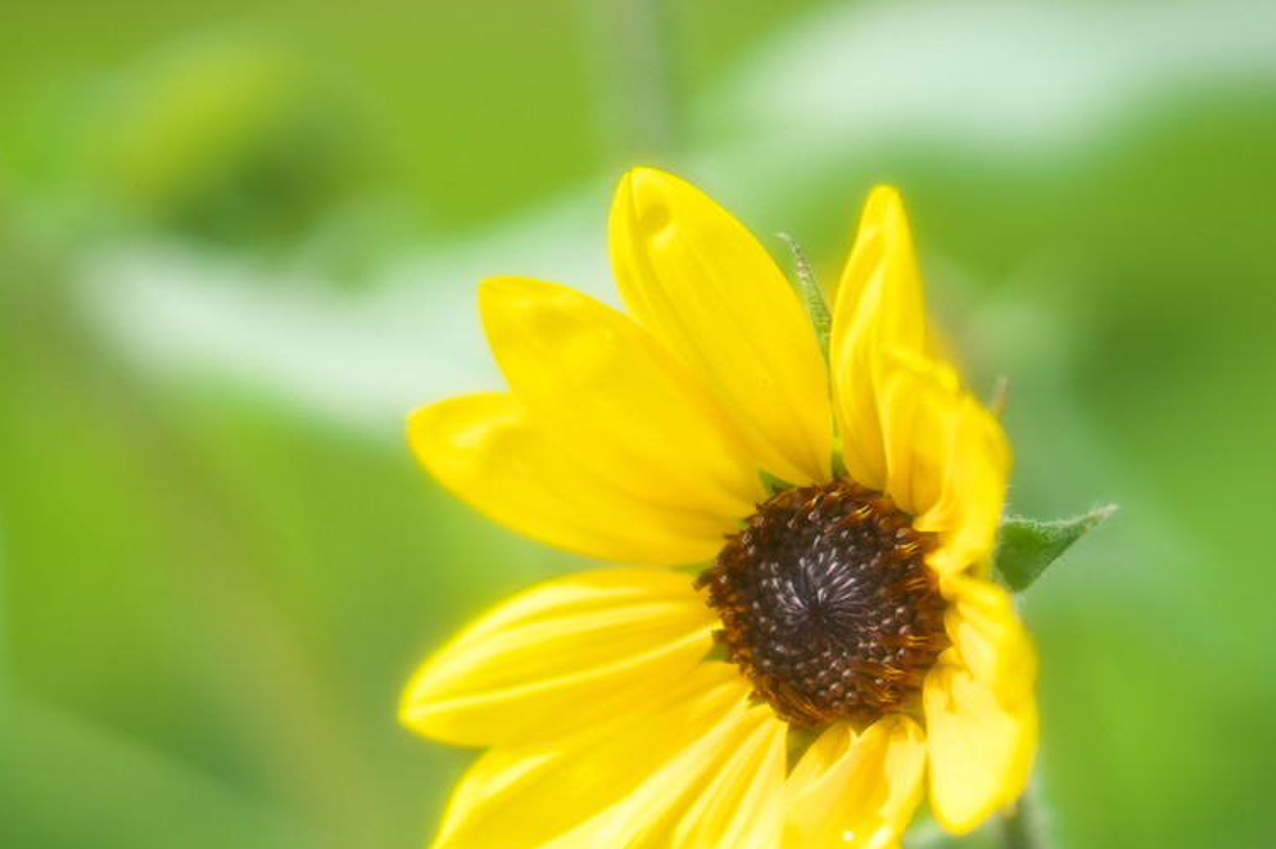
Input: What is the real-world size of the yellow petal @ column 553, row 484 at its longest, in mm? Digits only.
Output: 25
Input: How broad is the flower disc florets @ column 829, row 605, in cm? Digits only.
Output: 2.0
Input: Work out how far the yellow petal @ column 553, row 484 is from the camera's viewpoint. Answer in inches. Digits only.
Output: 7.3
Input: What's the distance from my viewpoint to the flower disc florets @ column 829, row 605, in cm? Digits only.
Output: 20.0
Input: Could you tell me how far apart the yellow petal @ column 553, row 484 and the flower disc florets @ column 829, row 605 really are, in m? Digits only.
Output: 0.028
